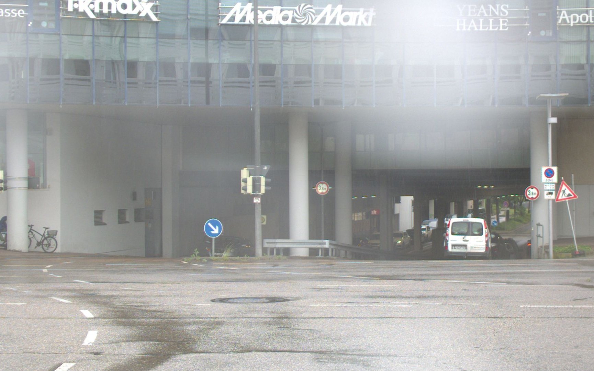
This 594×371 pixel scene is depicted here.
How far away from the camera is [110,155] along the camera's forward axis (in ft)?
169

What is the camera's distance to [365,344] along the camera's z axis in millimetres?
12407

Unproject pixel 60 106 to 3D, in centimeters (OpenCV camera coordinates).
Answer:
(-900, -299, 4476)

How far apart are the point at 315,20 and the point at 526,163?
14.7 meters

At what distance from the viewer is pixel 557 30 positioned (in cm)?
4595

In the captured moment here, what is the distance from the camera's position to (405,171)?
65881mm

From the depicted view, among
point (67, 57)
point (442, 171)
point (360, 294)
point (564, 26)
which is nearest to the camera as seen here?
point (360, 294)

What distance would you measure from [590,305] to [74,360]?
8.47 m

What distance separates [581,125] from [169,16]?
2047 centimetres

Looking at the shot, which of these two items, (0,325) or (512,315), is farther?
(512,315)

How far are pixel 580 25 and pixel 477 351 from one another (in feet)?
119

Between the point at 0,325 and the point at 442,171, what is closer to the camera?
the point at 0,325

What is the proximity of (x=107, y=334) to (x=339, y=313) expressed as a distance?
3.69 m

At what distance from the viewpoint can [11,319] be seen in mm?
15278

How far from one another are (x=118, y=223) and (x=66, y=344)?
1588 inches

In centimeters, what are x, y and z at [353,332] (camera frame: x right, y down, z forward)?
(64, 167, 1347)

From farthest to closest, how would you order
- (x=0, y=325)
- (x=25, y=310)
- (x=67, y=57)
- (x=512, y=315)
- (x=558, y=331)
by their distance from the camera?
(x=67, y=57), (x=25, y=310), (x=512, y=315), (x=0, y=325), (x=558, y=331)

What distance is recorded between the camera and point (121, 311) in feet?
53.4

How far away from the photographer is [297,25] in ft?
149

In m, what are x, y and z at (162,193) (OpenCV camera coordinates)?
(-6.54, 0.38, 57.30)

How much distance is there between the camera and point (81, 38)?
4312cm

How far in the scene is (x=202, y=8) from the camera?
44737 mm
